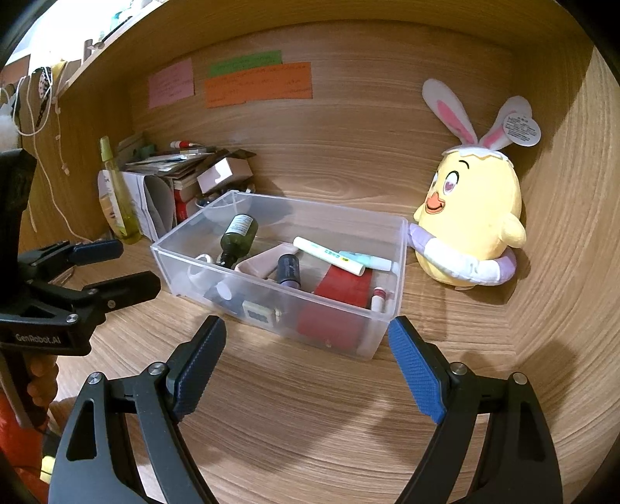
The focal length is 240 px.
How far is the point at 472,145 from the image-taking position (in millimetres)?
219

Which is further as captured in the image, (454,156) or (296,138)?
(296,138)

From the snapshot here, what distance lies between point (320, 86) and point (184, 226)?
0.28 metres

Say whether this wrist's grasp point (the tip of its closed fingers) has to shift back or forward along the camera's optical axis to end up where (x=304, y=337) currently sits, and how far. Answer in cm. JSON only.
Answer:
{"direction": "forward", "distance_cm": 8.6}

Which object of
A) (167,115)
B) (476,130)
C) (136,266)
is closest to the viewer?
(476,130)

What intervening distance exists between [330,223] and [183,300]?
0.710 feet

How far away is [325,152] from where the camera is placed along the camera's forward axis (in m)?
0.36

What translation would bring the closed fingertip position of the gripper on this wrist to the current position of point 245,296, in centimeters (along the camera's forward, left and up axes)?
(8.0, 5.5, 0.2)

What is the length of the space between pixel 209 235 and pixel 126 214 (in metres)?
0.22

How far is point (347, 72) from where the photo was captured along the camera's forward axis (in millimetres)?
274

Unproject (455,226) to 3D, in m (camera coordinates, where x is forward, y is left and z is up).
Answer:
(0.215, -0.157, 0.032)

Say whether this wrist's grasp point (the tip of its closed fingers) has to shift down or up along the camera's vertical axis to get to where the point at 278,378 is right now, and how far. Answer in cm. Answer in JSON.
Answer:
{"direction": "down", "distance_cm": 7.2}

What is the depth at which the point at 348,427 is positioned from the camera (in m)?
0.15

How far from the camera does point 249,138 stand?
387mm

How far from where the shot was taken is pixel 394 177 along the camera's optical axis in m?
0.35

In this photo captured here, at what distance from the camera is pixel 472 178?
0.650 ft

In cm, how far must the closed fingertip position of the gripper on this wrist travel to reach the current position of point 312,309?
5.1

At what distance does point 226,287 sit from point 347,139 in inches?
11.18

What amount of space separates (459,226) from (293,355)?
21.3 centimetres

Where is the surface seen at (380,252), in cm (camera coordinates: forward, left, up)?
(30.9, -10.0, 0.6)

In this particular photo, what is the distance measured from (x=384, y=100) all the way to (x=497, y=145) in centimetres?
17.5

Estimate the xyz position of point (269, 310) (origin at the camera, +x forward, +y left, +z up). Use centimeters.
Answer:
(20.8, 3.2, -4.7)

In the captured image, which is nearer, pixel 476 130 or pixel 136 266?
pixel 476 130

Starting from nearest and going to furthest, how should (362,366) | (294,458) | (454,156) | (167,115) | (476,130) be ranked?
(294,458) < (362,366) < (454,156) < (476,130) < (167,115)

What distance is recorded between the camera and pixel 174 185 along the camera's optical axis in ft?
1.19

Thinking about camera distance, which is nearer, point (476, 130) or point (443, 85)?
point (443, 85)

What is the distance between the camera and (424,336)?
0.22 m
